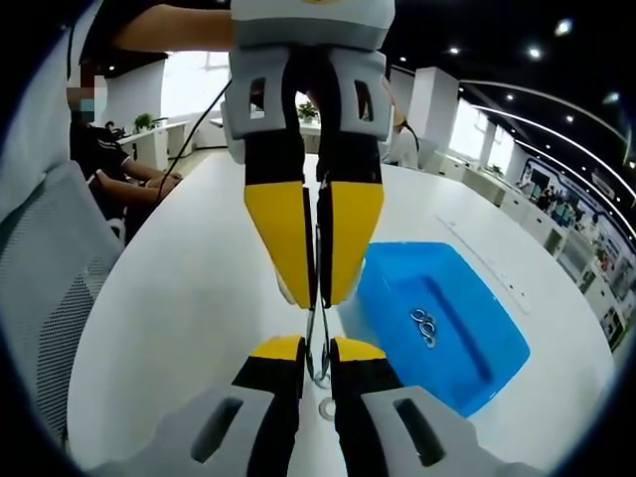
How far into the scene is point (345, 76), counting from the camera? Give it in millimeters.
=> 76 mm
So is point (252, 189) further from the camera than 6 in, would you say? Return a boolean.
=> false
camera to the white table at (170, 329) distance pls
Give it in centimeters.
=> 13.5 cm
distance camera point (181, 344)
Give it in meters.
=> 0.128 m
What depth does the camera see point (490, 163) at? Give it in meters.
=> 3.862 m
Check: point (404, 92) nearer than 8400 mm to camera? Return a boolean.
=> true
